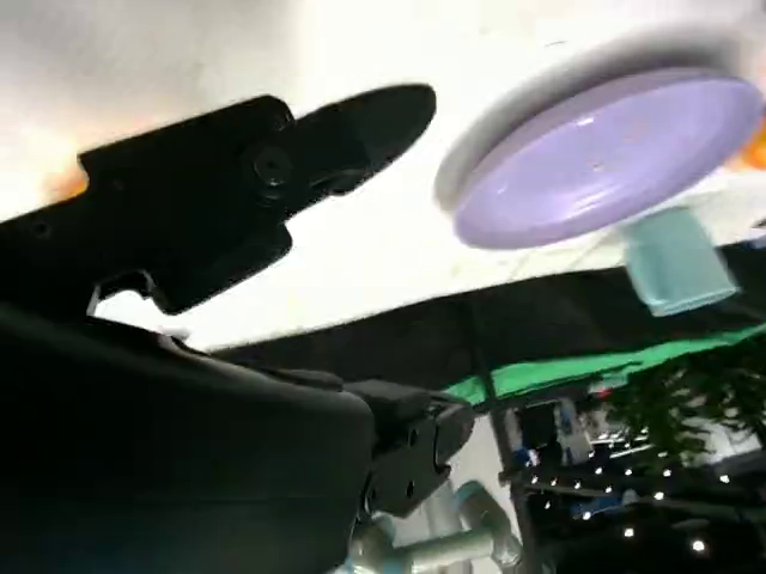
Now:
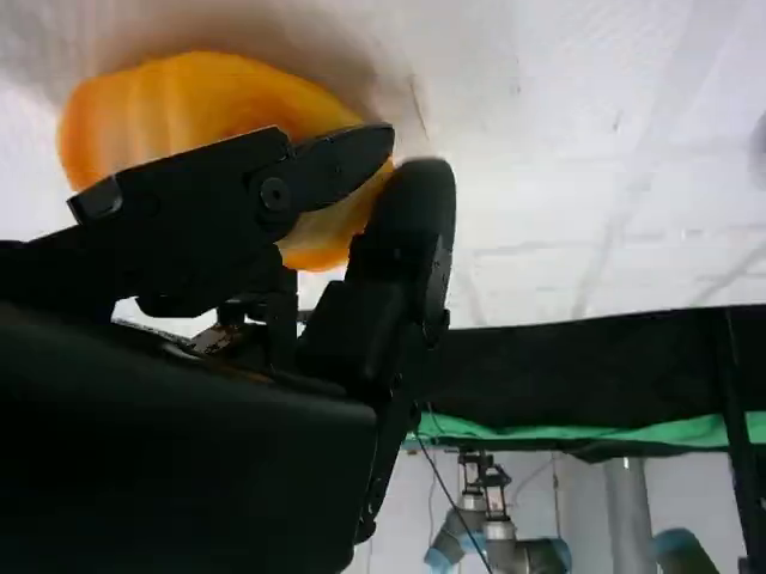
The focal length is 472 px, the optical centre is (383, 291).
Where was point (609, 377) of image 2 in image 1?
[401, 361]
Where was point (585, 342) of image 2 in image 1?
[380, 337]
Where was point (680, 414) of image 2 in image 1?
[452, 379]
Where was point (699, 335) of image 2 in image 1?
[457, 319]
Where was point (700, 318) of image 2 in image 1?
[456, 306]
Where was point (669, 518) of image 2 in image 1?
[464, 475]
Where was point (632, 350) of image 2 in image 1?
[414, 338]
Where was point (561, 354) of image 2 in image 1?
[363, 349]
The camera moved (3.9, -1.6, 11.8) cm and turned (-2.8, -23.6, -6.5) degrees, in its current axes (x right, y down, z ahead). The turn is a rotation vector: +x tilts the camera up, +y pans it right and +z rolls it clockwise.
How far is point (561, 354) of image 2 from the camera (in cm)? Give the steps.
In image 1: (363, 349)
Lens distortion: small
With the camera's turn undone = (363, 349) rotated by (2.8, 23.6, 6.5) degrees = (559, 337)
Disparity in y = 337 - 354 = -17 px
Pixels from centre = 337 - 291 = 46 px
Depth = (focal length · move down - pixels from centre · move ahead) / disparity = (472 · (-1.6) - 46 · 11.8) / (-17) = (-755.2 - 542.8) / (-17) = -1298 / (-17) = 76.4 cm
